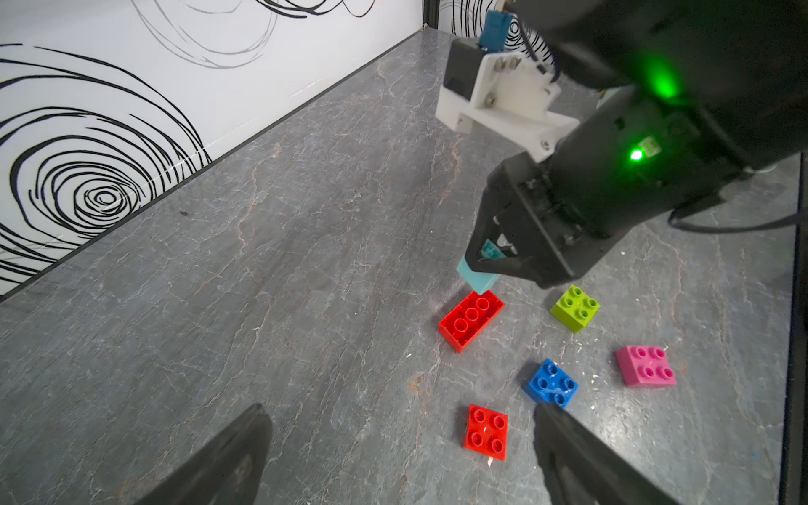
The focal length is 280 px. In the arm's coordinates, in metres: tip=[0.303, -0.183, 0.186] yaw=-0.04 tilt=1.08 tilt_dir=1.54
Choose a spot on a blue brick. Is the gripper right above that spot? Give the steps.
Blue brick: pixel (551, 386)
Where the gripper would land: (405, 445)
Gap right in the image ≈ 0.129 m
Gap up in the image ≈ 0.040 m
Image right, in the arm's axes = (cos(yaw), sin(yaw)) = (cos(-0.04), sin(-0.04)) = (0.999, -0.040)
Image up, in the arm's axes = (-sin(yaw), cos(yaw)) = (0.040, 0.999)
Move = gap right × image right + gap up × image up = 0.129 × (0.999, -0.040) + 0.040 × (0.040, 0.999) = (0.130, 0.035) m
Target = tip + move = (0.303, -0.183) + (0.130, 0.035) = (0.433, -0.148) m
Distance to move = √(0.130² + 0.035²) = 0.135 m
Lined up (within 0.02 m)? 0.135 ≥ 0.02, so no
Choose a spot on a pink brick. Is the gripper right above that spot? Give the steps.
Pink brick: pixel (646, 370)
Where the gripper would land: (405, 445)
Gap right in the image ≈ 0.217 m
Gap up in the image ≈ 0.052 m
Image right, in the arm's axes = (cos(yaw), sin(yaw)) = (cos(-0.04), sin(-0.04)) = (0.999, -0.040)
Image up, in the arm's axes = (-sin(yaw), cos(yaw)) = (0.040, 0.999)
Move = gap right × image right + gap up × image up = 0.217 × (0.999, -0.040) + 0.052 × (0.040, 0.999) = (0.219, 0.043) m
Target = tip + move = (0.303, -0.183) + (0.219, 0.043) = (0.522, -0.140) m
Distance to move = √(0.219² + 0.043²) = 0.223 m
Lined up (within 0.02 m)? 0.223 ≥ 0.02, so no
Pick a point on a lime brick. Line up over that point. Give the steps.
Lime brick: pixel (576, 307)
Where the gripper would land: (405, 445)
Gap right in the image ≈ 0.175 m
Gap up in the image ≈ 0.109 m
Image right, in the arm's axes = (cos(yaw), sin(yaw)) = (cos(-0.04), sin(-0.04)) = (0.999, -0.040)
Image up, in the arm's axes = (-sin(yaw), cos(yaw)) = (0.040, 0.999)
Move = gap right × image right + gap up × image up = 0.175 × (0.999, -0.040) + 0.109 × (0.040, 0.999) = (0.179, 0.102) m
Target = tip + move = (0.303, -0.183) + (0.179, 0.102) = (0.482, -0.081) m
Distance to move = √(0.179² + 0.102²) = 0.206 m
Lined up before the move (within 0.02 m)? 0.206 ≥ 0.02, so no
